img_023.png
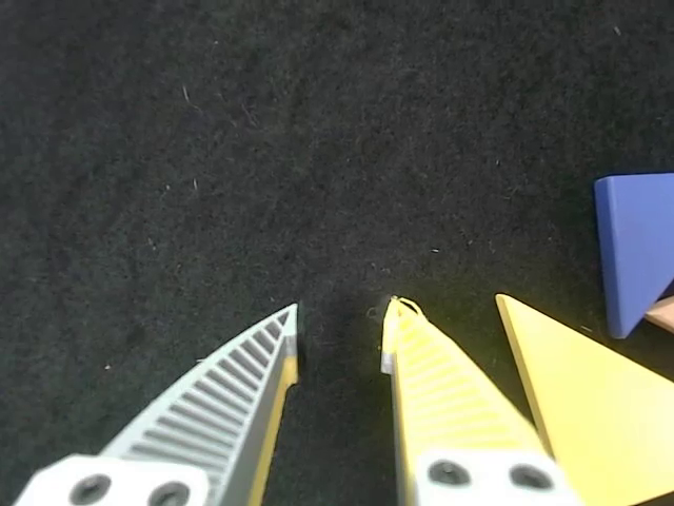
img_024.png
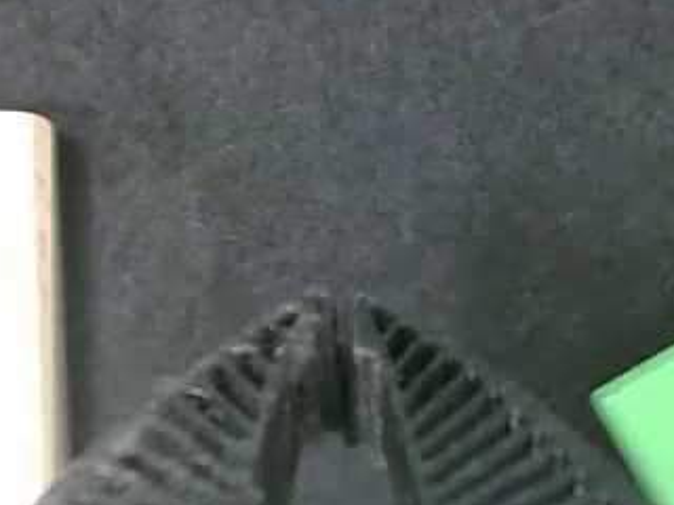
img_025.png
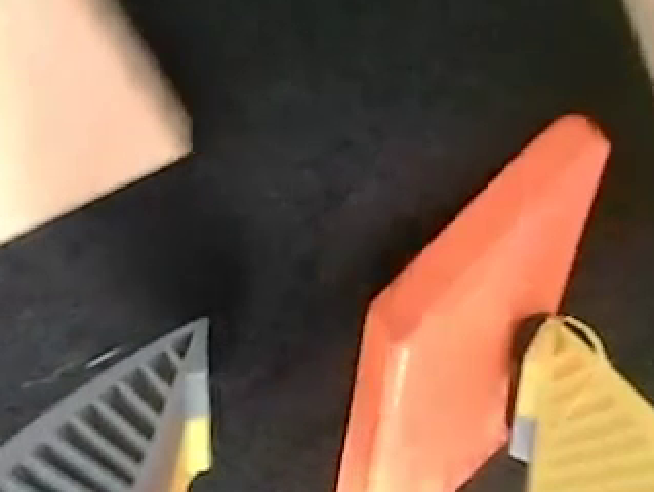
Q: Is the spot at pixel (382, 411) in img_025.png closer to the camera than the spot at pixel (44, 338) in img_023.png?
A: yes
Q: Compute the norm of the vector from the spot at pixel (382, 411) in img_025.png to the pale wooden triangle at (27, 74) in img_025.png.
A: around 5.7 cm
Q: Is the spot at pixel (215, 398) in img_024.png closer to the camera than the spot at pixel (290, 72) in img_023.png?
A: yes
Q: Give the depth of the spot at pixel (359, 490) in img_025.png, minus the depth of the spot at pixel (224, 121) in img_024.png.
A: -3.5 cm
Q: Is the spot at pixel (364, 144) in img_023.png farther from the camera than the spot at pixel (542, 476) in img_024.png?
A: yes
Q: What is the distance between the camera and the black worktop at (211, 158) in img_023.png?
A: around 14.4 cm
